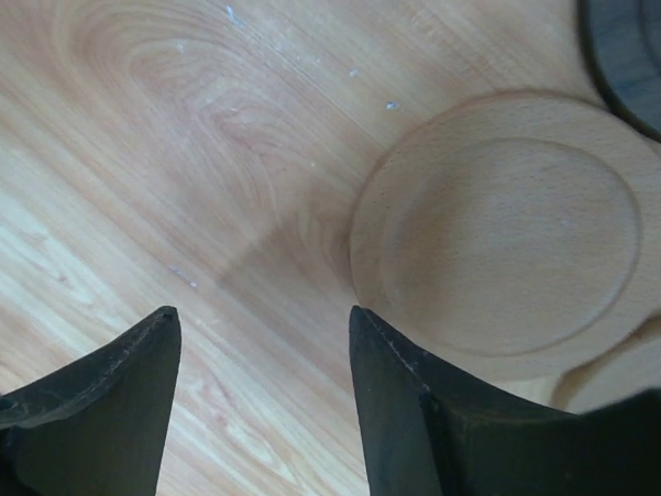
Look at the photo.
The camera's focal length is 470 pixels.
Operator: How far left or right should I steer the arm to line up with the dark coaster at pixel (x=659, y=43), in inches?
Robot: Right: 3.9 inches.
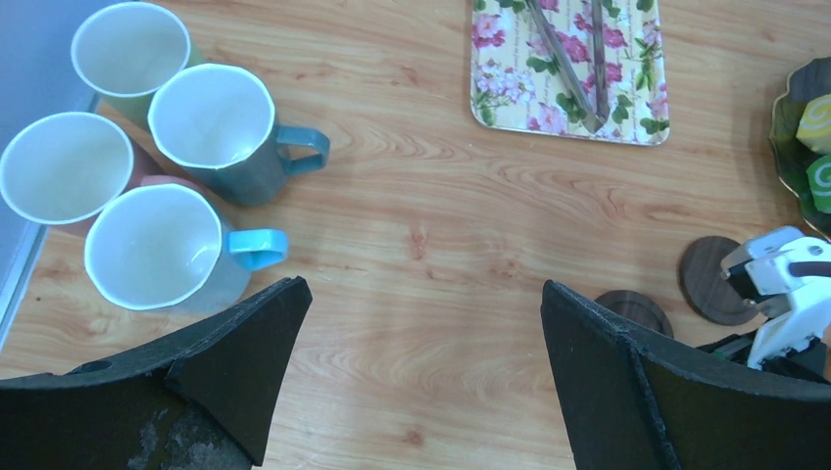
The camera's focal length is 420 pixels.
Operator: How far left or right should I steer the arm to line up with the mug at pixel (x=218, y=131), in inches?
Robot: Left: 6.5 inches.
